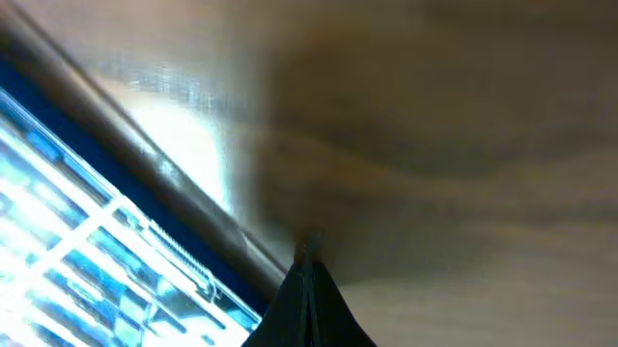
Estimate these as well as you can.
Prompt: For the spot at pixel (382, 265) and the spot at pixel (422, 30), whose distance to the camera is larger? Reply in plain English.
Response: Comparing how far the spot at pixel (382, 265) and the spot at pixel (422, 30) are from the camera, the farther is the spot at pixel (382, 265).

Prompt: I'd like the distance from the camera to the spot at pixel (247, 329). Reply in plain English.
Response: By my estimate, the spot at pixel (247, 329) is 10.4 cm from the camera.

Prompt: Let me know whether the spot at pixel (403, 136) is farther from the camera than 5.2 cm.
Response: Yes

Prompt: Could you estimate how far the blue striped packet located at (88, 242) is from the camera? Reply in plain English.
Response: The camera's distance to the blue striped packet located at (88, 242) comes out to 8.9 cm.

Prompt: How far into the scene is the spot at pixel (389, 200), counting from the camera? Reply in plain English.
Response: From the lens, the spot at pixel (389, 200) is about 8.7 cm away.

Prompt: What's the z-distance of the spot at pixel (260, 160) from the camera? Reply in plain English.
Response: Relative to the camera, the spot at pixel (260, 160) sits at a depth of 8.1 cm.

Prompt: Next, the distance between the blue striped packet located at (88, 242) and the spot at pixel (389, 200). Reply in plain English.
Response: The blue striped packet located at (88, 242) and the spot at pixel (389, 200) are 8.7 cm apart.

